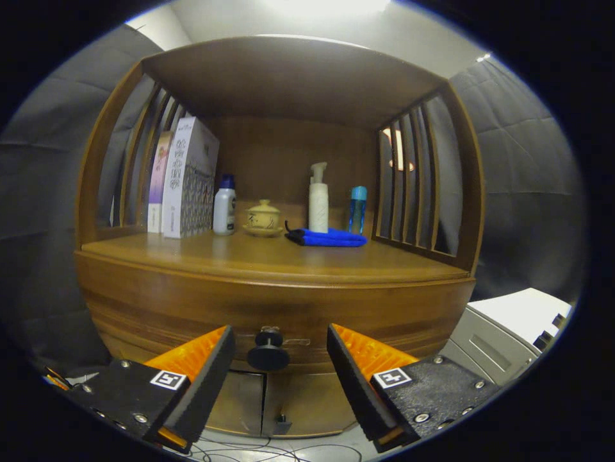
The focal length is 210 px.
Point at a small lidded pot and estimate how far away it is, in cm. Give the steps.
Position in the image: (263, 218)
Edges: (246, 218), (280, 218)
Size in the image = 280 − 246 = 34 px
True size ≈ 6.8 cm
Depth = focal length × true size / size in the image = 210 × 6.8 / 34 = 42.0 cm
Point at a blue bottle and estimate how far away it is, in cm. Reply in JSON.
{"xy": [357, 209], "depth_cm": 43.7}
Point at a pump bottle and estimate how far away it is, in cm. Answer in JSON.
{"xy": [318, 199], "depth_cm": 44.2}
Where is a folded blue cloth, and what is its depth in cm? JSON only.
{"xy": [328, 238], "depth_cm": 36.6}
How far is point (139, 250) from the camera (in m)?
0.221
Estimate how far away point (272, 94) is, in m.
0.359
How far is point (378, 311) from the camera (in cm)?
18.8
